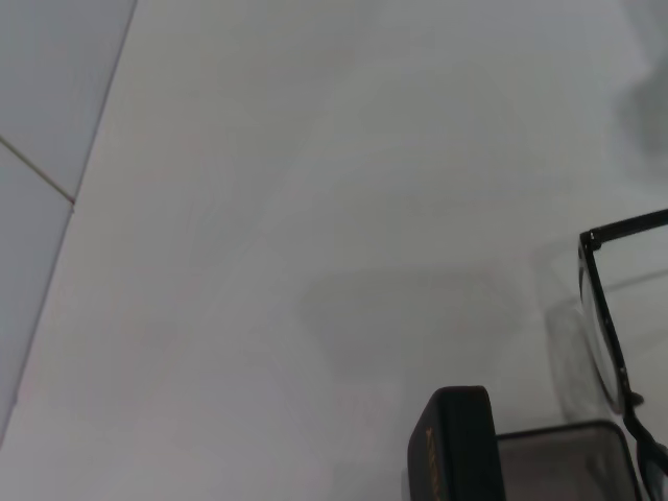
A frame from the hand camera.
the surface at column 95, row 460 distance from viewpoint:
37.4 centimetres
sensor-to-surface at column 180, row 290 distance:
41.4 centimetres
the surface at column 542, row 388 depth from viewpoint:
32.7 centimetres
distance camera to the surface at column 306, row 184:
42.3 centimetres
